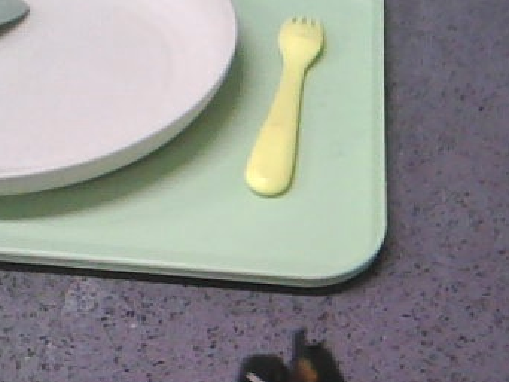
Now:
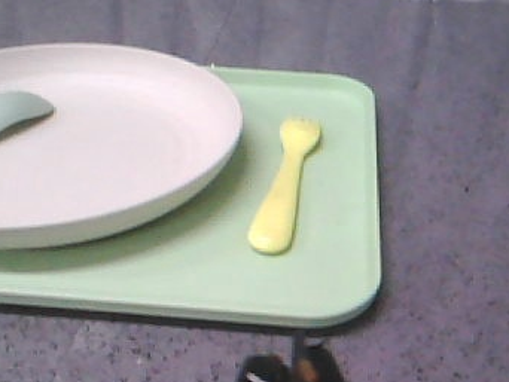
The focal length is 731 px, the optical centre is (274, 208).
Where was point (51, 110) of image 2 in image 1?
[26, 12]
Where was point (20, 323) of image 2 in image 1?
[7, 281]
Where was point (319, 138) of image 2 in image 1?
[321, 46]
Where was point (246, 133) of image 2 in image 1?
[242, 39]
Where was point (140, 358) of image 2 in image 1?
[135, 322]
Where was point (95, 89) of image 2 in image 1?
out of view
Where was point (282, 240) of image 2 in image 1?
[281, 178]
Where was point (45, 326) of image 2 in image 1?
[33, 284]
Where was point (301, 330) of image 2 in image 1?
[301, 292]
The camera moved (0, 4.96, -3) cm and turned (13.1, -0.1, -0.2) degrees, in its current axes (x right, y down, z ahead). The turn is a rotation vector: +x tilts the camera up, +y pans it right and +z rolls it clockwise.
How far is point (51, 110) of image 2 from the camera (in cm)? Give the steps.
In image 1: (26, 12)
Lens distortion: small
Without the rotation = (26, 12) rotated by (-13.1, 0.1, 0.2) degrees = (36, 183)
Parallax in y = 183 - 110 = 73 px
Pixels from centre = 183 - 208 = -25 px
Depth = (focal length · move down - pixels from centre · move ahead) / parallax = (731 · 4.96 - (-25) · (-3)) / 73 = (3625.76 - 75) / 73 = 3550.76 / 73 = 48.6 cm
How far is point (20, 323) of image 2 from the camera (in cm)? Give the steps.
In image 1: (7, 281)
Lens distortion: small
Without the rotation = (7, 281) rotated by (-13.1, 0.1, 0.2) degrees = (-6, 456)
Parallax in y = 456 - 323 = 133 px
Pixels from centre = 456 - 208 = 248 px
Depth = (focal length · move down - pixels from centre · move ahead) / parallax = (731 · 4.96 - 248 · (-3)) / 133 = (3625.76 - (-744)) / 133 = 4369.76 / 133 = 32.9 cm
